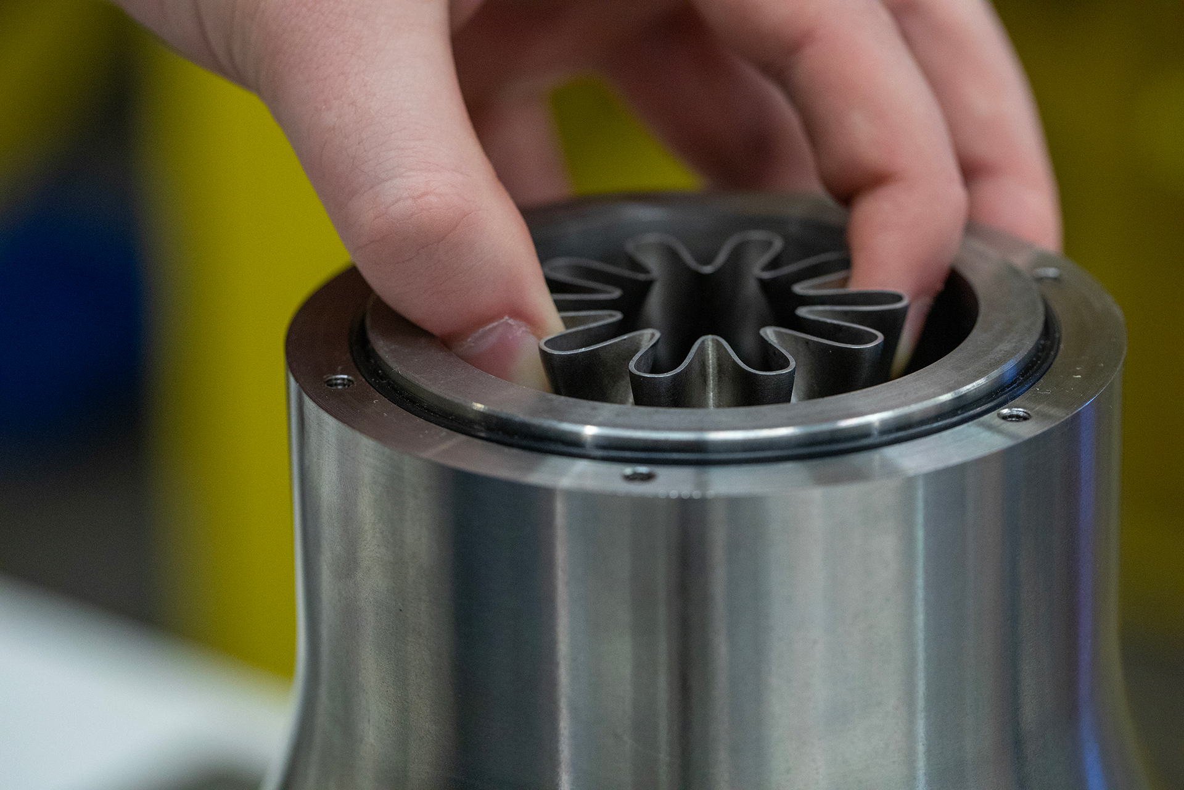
the circular metal rim at pixel [706, 481] long side:
0.11 meters
